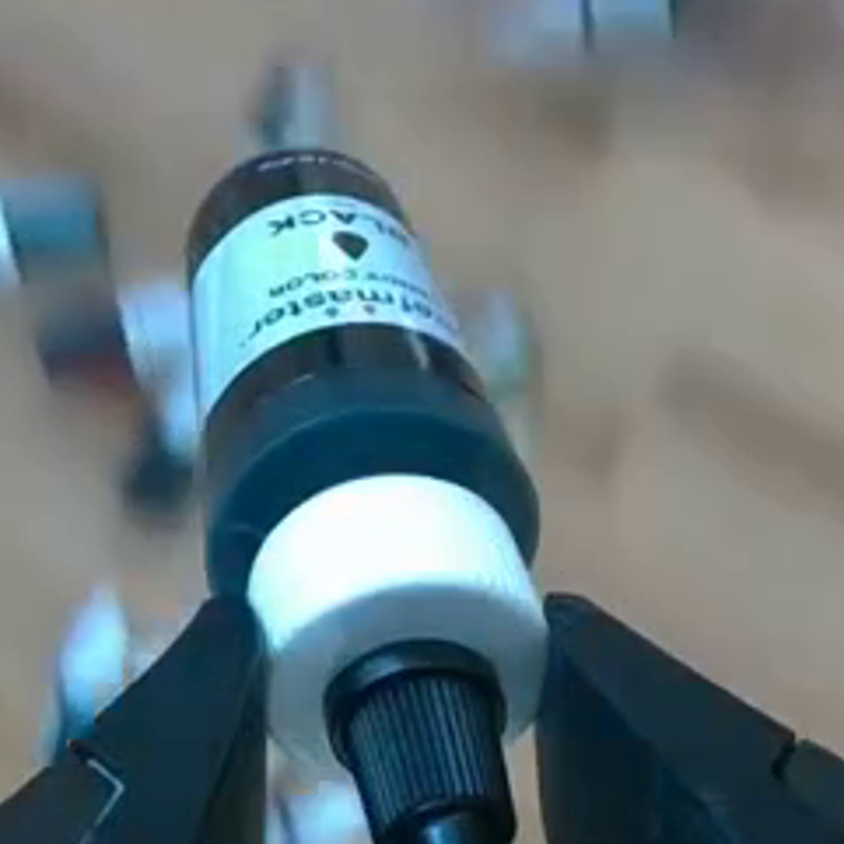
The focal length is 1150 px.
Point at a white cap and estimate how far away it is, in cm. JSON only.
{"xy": [383, 565], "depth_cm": 9.9}
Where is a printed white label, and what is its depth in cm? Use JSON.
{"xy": [313, 267], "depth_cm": 13.6}
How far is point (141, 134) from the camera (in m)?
0.311
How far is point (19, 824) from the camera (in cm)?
6.5
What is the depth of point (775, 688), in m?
0.322
